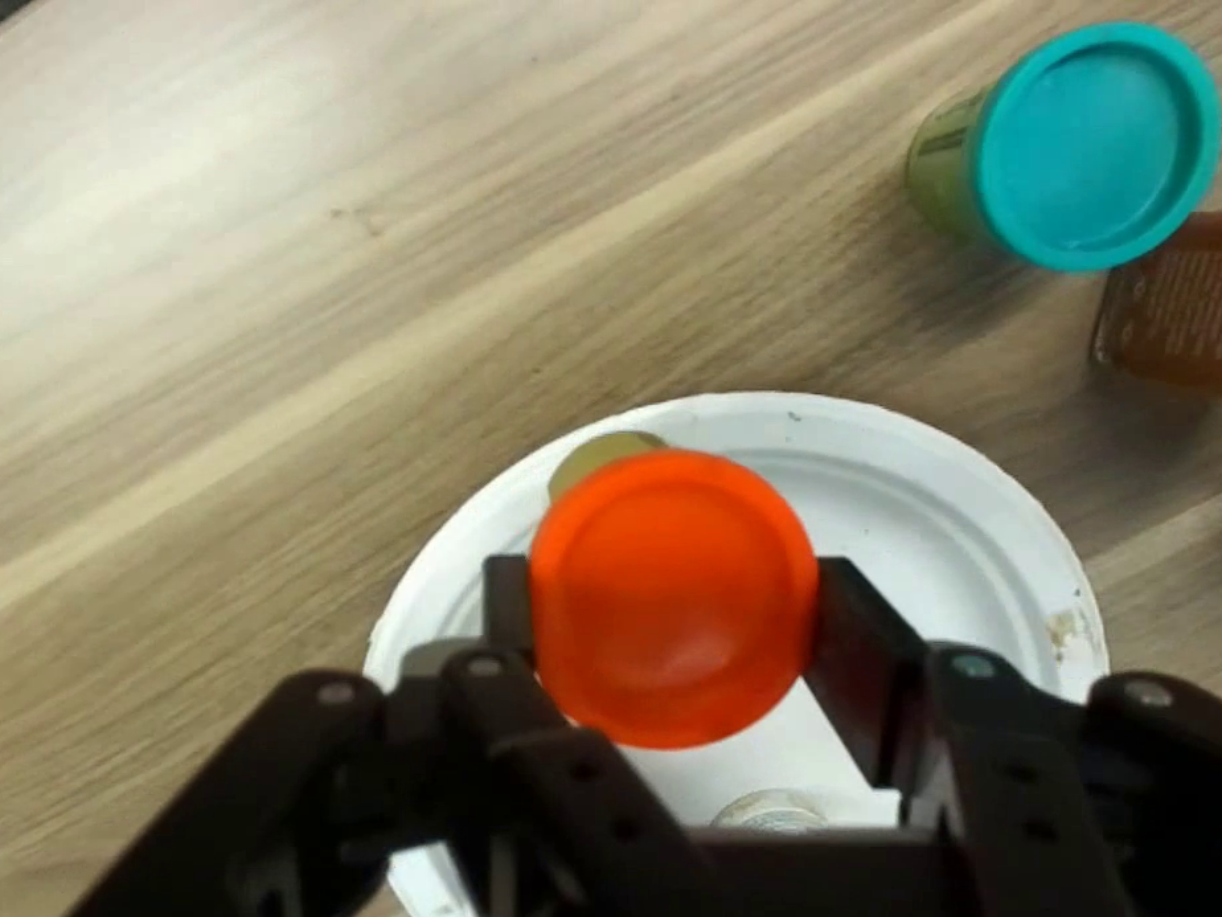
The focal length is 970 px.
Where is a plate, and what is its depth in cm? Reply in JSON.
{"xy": [903, 500], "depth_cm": 26.8}
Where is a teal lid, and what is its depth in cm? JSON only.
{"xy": [1103, 121], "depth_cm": 21.0}
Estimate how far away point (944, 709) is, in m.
0.11
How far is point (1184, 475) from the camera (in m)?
0.28
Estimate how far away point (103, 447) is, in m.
0.28
